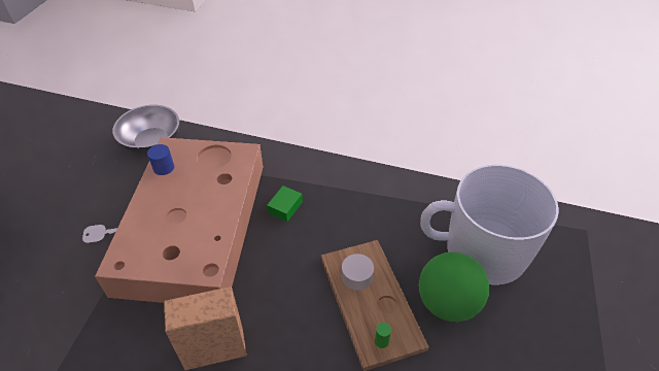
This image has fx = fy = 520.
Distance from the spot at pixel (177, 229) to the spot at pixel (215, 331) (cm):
14
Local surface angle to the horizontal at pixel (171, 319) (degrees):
1
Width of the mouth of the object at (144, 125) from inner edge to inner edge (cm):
8
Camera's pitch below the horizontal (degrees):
48
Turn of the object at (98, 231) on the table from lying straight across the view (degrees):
11
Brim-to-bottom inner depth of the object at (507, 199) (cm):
8
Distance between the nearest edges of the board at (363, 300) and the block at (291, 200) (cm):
7
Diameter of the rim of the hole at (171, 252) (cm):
2
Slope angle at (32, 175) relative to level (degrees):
0
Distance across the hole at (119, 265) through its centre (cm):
1
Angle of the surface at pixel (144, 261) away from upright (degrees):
90
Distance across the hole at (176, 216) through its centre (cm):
2
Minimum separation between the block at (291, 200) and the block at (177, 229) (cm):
2
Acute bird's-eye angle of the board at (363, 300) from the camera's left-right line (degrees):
72
